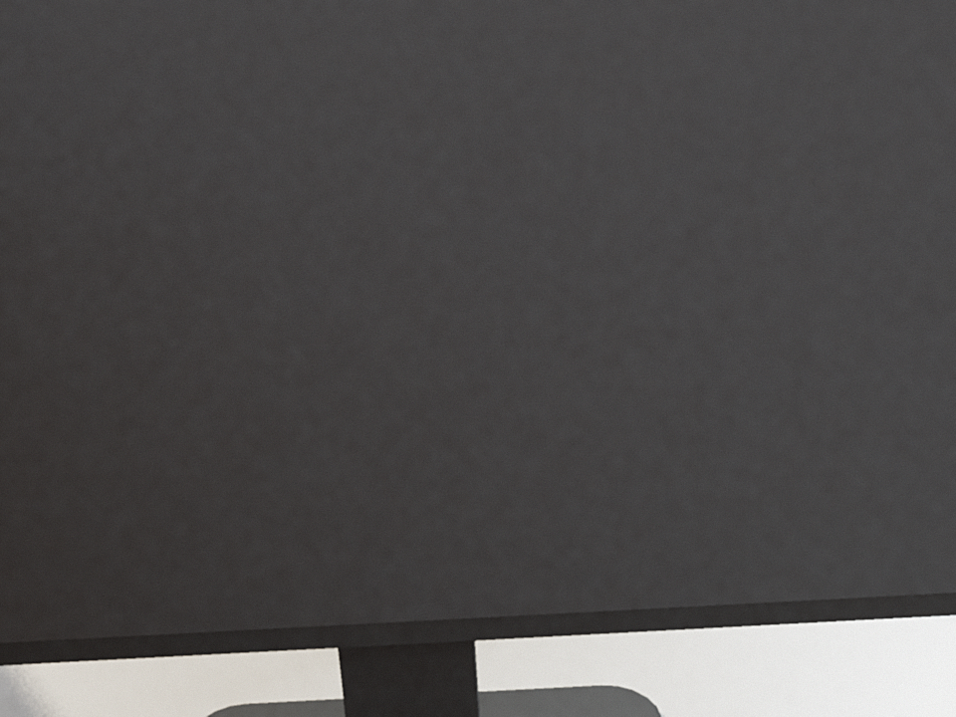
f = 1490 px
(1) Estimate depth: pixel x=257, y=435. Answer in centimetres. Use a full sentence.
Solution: The depth of pixel x=257, y=435 is 54.6 centimetres.
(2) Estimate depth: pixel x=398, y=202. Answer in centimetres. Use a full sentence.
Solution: Pixel x=398, y=202 is at a depth of 50.9 centimetres.
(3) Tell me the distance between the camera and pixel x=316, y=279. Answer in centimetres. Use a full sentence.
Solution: From the lens, pixel x=316, y=279 is about 52.1 centimetres away.
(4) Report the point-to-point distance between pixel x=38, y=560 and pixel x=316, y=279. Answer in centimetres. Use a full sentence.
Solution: The real-world distance between pixel x=38, y=560 and pixel x=316, y=279 is approximately 16.0 centimetres.
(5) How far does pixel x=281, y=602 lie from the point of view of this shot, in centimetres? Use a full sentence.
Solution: The image puts pixel x=281, y=602 at a depth of 57.7 centimetres.
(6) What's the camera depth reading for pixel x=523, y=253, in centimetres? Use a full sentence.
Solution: The image puts pixel x=523, y=253 at a depth of 51.8 centimetres.
